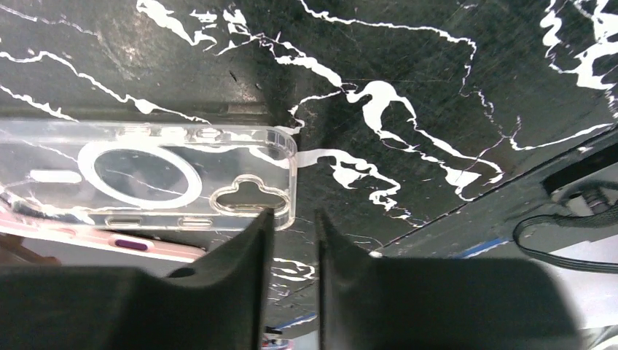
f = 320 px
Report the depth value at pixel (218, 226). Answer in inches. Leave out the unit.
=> 7.7
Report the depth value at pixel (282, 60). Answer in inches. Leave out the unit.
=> 4.3
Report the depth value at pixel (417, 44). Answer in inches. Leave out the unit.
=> 4.2
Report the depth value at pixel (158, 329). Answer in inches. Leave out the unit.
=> 2.0
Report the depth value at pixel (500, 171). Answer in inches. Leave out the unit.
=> 6.5
